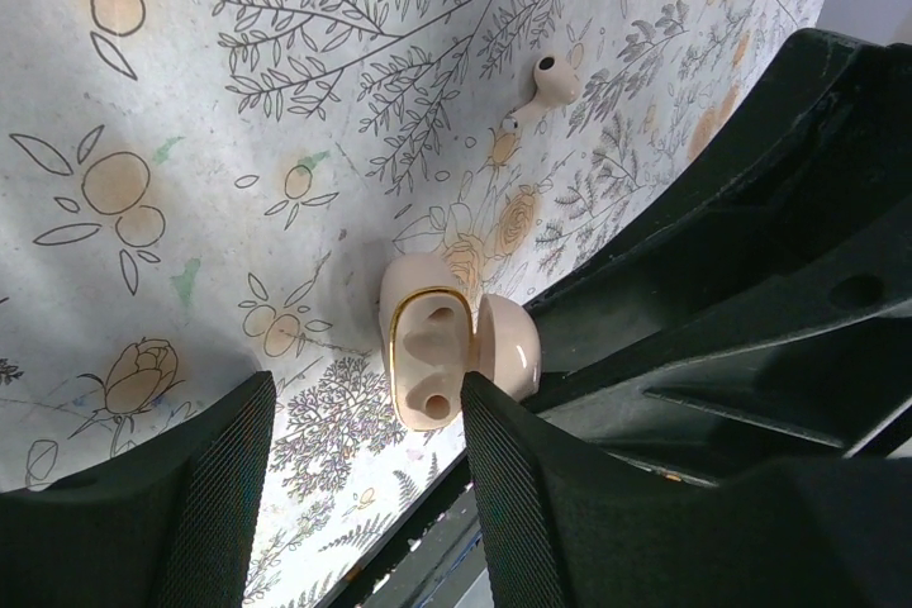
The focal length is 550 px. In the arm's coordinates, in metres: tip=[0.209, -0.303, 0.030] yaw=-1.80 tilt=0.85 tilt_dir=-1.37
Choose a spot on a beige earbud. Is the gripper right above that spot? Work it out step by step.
Beige earbud: pixel (555, 76)
Where the gripper would land: (319, 346)
Gap right in the image ≈ 0.095 m
Gap up in the image ≈ 0.066 m
Image right, in the arm's axes = (cos(yaw), sin(yaw)) = (cos(-1.80), sin(-1.80)) = (-0.227, -0.974)
Image up, in the arm's axes = (-sin(yaw), cos(yaw)) = (0.974, -0.227)
Move = gap right · image right + gap up · image up = 0.095 · (-0.227, -0.974) + 0.066 · (0.974, -0.227) = (0.043, -0.108) m
Target = tip + move = (0.209, -0.303) + (0.043, -0.108) = (0.252, -0.411) m
Length of the move = √(0.043² + (-0.108)²) = 0.116 m
Lined up (within 0.02 m)? 0.116 ≥ 0.02, so no
